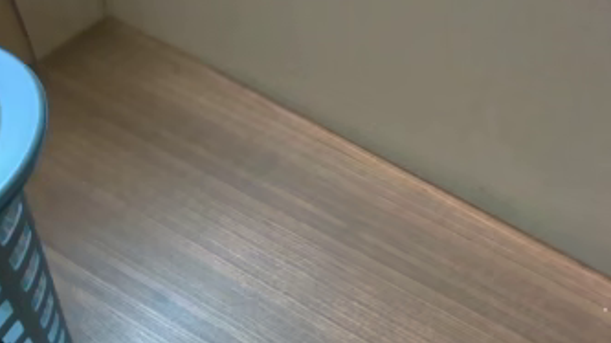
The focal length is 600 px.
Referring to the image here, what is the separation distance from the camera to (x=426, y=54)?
0.514 metres

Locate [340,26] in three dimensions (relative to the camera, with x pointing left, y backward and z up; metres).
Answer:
(-0.032, -0.550, 0.135)

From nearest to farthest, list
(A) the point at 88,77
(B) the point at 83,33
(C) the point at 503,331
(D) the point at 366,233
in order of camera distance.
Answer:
(C) the point at 503,331, (D) the point at 366,233, (A) the point at 88,77, (B) the point at 83,33

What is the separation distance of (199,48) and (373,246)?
319 mm

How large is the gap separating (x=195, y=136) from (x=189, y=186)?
6.7 centimetres

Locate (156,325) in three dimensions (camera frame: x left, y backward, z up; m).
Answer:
(0.123, -0.499, -0.128)

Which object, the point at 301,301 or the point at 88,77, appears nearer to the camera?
the point at 301,301

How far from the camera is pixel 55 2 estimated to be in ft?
2.246

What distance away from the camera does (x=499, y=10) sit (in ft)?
1.466

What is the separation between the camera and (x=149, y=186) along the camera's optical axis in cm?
59.2

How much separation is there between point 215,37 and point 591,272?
455 mm

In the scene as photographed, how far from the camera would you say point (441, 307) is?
0.515 m

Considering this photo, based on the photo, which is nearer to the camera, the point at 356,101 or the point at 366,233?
the point at 366,233

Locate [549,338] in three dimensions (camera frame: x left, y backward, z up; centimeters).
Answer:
(-20.6, -49.8, -14.1)

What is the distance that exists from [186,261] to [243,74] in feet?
0.794

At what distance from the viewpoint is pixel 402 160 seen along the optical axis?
617 millimetres

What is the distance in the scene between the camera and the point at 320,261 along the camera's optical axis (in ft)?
1.774

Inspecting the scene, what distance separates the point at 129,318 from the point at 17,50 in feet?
1.184

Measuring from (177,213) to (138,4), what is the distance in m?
0.288

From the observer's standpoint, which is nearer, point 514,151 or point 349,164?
point 514,151

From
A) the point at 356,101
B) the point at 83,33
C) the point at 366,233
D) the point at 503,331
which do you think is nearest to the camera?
the point at 503,331

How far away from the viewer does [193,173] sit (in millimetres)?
604

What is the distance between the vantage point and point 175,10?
67.7cm
